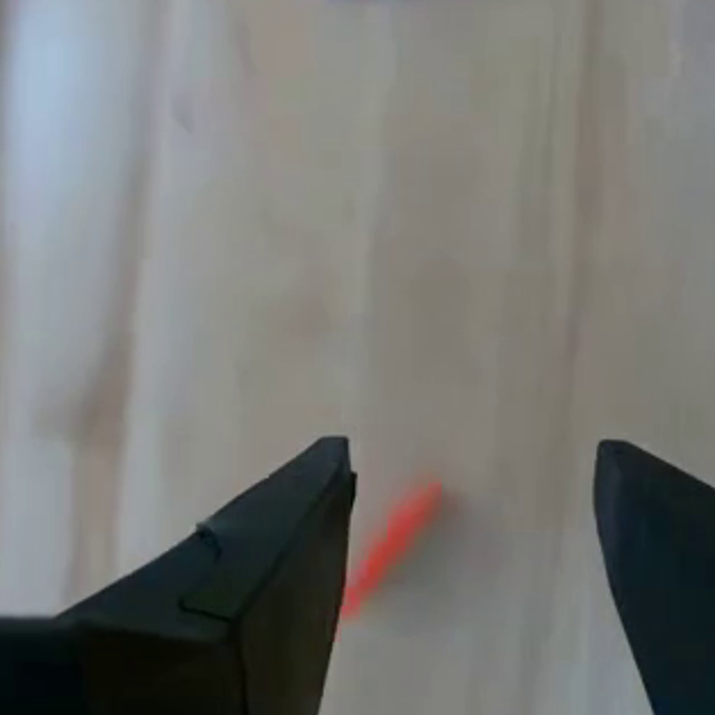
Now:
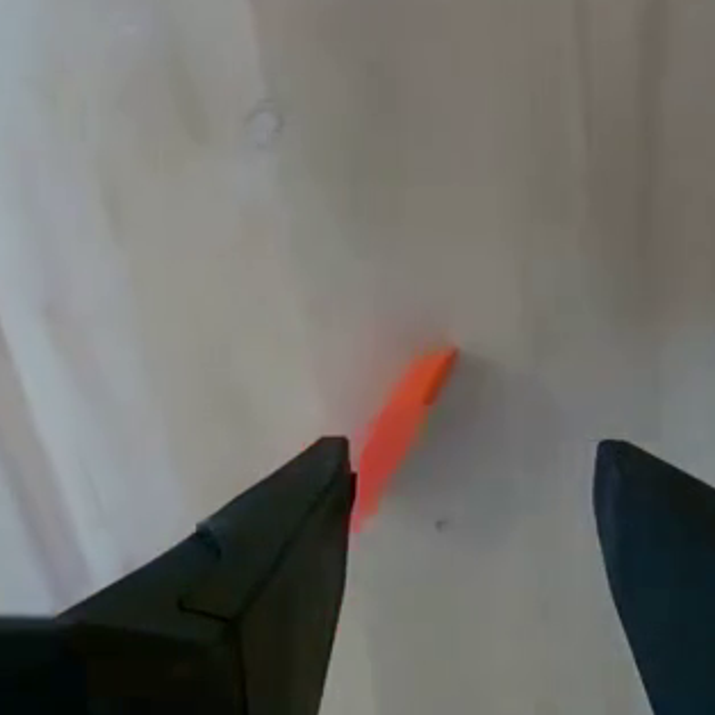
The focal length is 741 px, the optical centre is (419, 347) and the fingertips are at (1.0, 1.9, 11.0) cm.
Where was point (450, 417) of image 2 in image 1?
[436, 544]
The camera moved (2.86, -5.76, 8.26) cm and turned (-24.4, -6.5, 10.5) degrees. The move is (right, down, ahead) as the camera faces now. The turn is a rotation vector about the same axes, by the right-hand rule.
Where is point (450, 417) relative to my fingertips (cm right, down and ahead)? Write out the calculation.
Match in image 1: (436, 544)
Lens distortion: small
With the camera's turn undone = (436, 544) rotated by (24.4, 6.5, -10.5) degrees = (527, 210)
Disparity in y = 210 - 417 = -207 px
Pixels from centre = 210 - 347 = -137 px
Depth = (focal length × move down - pixels from centre × move ahead) / disparity = (741 × (-5.76) - (-137) × 8.26) / (-207) = (-4268.16 - (-1131.62)) / (-207) = -3136.54 / (-207) = 15.2 cm
Right of the camera = (x - centre x) × depth / focal length = (450 - 419) × 15.2 / 741 = 0.6 cm
Down from the camera = (y - centre y) × depth / focal length = (417 - 347) × 15.2 / 741 = 1.4 cm
Offset = (right, down, depth) - fingertips = (0.6, 1.4, 15.2) - (1.0, 1.9, 11.0) = (-0.4, -0.5, 4.2) cm
Between the fingers? no
